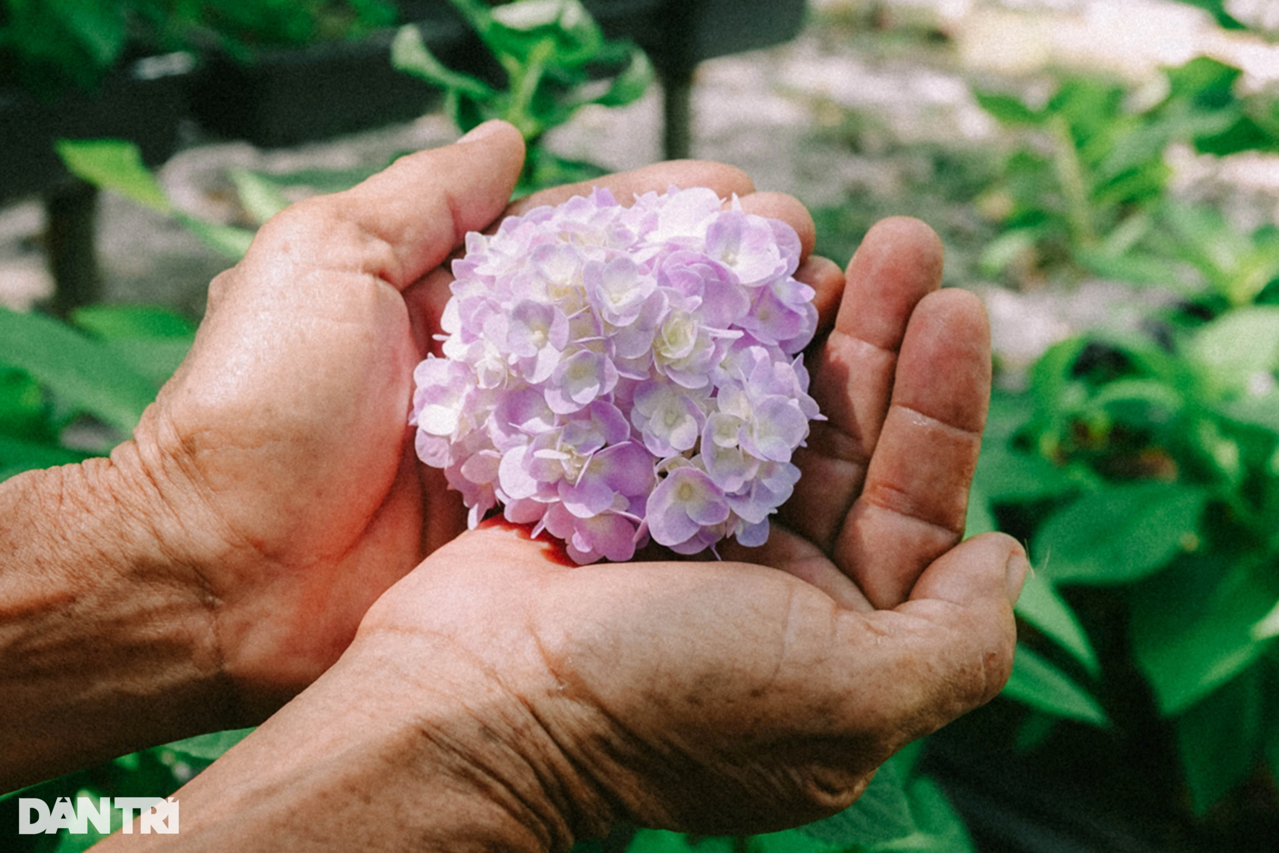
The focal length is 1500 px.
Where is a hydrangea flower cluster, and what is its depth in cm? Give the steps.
Position in the image: (622, 371)
Opposite edges: (411, 421), (814, 329)
Apparent size = sqrt((814 - 411)^2 + (421 - 329)^2) = 413 px
True size ≈ 10.0 cm
Distance from the camera = focal length * true size / apparent size = 1500 * 10.0 / 413 = 36.3 cm
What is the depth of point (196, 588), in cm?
37.7
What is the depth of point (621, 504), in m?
0.362
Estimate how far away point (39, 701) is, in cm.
36.7
